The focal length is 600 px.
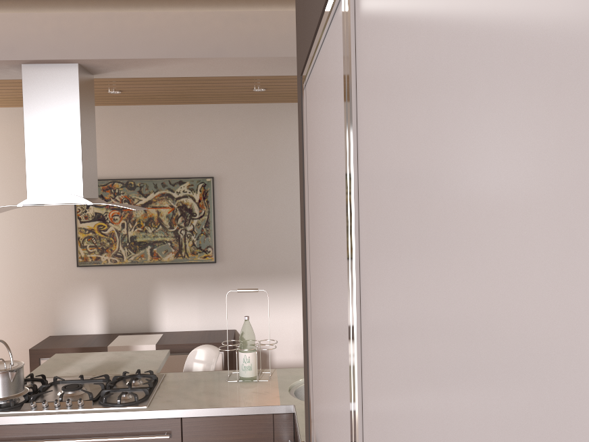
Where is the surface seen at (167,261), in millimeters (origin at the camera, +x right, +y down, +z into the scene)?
(-1175, 379, 5540)

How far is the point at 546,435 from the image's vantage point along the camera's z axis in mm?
209

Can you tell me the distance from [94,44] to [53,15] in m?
0.21

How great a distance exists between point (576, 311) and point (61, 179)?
8.99 feet

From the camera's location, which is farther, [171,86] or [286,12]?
[171,86]

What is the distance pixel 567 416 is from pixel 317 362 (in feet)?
3.00

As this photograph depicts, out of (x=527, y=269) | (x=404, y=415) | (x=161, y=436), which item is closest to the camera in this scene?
(x=527, y=269)

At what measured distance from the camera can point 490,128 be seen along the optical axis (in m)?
0.25

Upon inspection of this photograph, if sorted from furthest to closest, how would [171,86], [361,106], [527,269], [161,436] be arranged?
[171,86] → [161,436] → [361,106] → [527,269]

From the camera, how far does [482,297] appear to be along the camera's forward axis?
0.87 feet

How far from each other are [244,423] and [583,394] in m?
2.58

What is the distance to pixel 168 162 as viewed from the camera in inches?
218

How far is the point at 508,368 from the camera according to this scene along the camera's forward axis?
0.24 m

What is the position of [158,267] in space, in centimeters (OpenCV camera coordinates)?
(-127, 43, 555)

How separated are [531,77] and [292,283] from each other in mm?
5453

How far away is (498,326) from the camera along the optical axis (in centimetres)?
25

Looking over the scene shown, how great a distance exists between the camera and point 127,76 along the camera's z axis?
2950mm

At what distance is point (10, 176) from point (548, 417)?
19.4 ft

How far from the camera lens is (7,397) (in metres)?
2.63

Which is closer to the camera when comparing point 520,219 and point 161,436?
point 520,219

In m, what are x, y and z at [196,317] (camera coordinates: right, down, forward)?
(-0.92, 0.90, 5.59)

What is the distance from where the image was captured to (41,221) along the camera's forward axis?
18.0 ft

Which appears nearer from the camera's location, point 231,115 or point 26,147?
point 26,147
